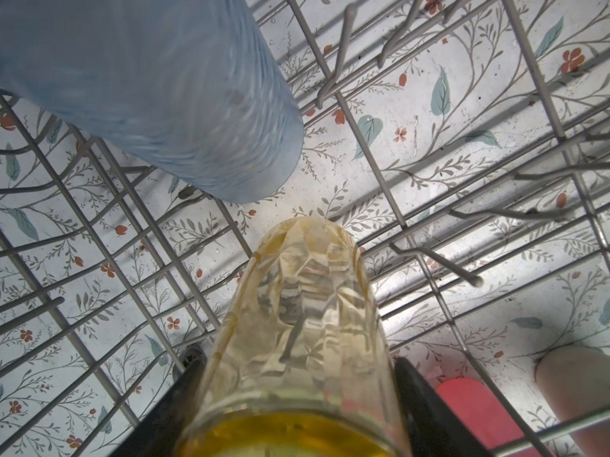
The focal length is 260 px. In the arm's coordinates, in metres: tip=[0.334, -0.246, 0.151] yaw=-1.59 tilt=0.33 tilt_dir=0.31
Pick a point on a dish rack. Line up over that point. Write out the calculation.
Dish rack: pixel (404, 46)
Going straight down, the gripper lands at: (313, 262)
Error right in the image ≈ 0.068 m
Error up in the image ≈ 0.159 m
Image right, in the arm's axes = (cos(yaw), sin(yaw)) = (cos(-1.59), sin(-1.59)) = (-0.019, -1.000)
Image up, in the arm's axes = (-sin(yaw), cos(yaw)) = (1.000, -0.019)
Move = error right × image right + error up × image up = 0.068 × (-0.019, -1.000) + 0.159 × (1.000, -0.019) = (0.158, -0.071) m
Target = tip + move = (0.334, -0.246) + (0.158, -0.071) = (0.492, -0.317) m
Distance to move = √(0.158² + (-0.071)²) = 0.173 m
Lined up to begin with (within 0.02 m)? 0.173 ≥ 0.02, so no
